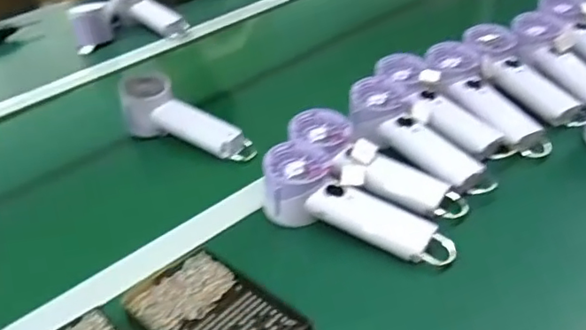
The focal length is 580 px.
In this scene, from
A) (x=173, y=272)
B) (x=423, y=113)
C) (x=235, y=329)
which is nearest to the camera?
(x=235, y=329)

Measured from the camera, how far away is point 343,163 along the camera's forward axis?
595mm

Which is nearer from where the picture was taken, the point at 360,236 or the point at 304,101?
the point at 360,236

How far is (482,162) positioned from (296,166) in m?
0.207

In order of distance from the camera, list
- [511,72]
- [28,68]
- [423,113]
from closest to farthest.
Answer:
[423,113] → [511,72] → [28,68]

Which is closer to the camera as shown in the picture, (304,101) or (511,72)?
(511,72)

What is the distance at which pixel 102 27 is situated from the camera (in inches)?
40.42

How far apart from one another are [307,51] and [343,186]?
3.479ft

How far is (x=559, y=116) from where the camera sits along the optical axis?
67.4 cm

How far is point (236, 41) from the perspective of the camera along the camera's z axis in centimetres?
148.7

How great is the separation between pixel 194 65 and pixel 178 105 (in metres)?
0.785

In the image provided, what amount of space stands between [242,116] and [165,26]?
22.39 inches

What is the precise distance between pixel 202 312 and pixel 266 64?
1132 mm

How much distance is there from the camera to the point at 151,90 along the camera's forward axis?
0.733 m

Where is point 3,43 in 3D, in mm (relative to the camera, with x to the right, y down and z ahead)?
(-552, -231, 1110)

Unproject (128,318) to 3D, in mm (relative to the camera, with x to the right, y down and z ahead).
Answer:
(-135, 127, 479)

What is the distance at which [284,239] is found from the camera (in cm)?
55.3

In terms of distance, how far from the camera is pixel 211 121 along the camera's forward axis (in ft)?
2.311

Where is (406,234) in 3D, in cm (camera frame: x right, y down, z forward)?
(10.3, 6.3, 52.8)

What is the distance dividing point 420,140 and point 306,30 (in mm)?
962

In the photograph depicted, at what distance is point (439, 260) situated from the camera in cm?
52.1

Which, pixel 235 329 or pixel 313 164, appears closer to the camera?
pixel 235 329

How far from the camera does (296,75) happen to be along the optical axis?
1.586m
